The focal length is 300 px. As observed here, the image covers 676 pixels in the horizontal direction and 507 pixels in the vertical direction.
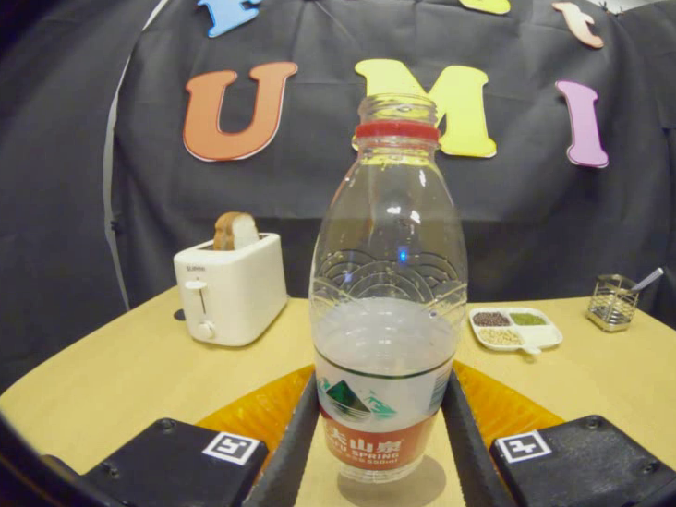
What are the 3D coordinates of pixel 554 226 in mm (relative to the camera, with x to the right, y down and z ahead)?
(543, -79, 622)

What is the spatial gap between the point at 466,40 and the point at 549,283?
809 mm

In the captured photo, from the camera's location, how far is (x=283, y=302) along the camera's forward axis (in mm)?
581

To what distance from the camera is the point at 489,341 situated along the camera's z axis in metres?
0.408

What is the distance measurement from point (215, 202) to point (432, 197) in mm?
679

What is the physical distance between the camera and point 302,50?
616 mm

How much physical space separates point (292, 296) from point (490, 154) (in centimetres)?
60.6

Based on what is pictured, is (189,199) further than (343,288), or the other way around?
(189,199)

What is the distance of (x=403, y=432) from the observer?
100mm

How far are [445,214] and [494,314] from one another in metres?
0.499

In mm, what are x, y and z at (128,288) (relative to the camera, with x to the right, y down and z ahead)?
(-656, 122, 769)

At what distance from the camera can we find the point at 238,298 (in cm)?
42.2

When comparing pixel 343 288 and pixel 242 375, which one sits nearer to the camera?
pixel 343 288

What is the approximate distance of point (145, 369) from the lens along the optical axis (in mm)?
354

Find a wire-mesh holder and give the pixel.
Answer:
(613,302)

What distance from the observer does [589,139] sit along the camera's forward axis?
21.79 inches

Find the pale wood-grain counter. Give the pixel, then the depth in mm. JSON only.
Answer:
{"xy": [150, 379], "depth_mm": 336}

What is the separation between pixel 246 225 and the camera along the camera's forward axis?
51.7cm

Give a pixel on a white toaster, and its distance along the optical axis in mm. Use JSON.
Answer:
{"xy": [232, 290], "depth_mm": 413}

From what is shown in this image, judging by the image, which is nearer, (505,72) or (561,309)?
(561,309)

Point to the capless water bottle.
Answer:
[389,305]
